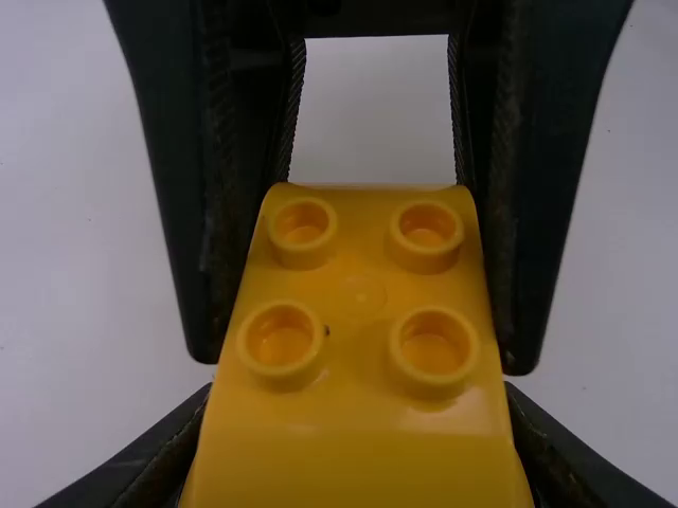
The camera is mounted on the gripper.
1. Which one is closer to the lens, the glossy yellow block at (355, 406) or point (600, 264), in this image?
the glossy yellow block at (355, 406)
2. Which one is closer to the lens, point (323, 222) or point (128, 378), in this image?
point (323, 222)
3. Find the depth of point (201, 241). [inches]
2 inches
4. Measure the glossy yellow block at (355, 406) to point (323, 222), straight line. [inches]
1 inch
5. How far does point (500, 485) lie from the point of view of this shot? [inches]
2 inches
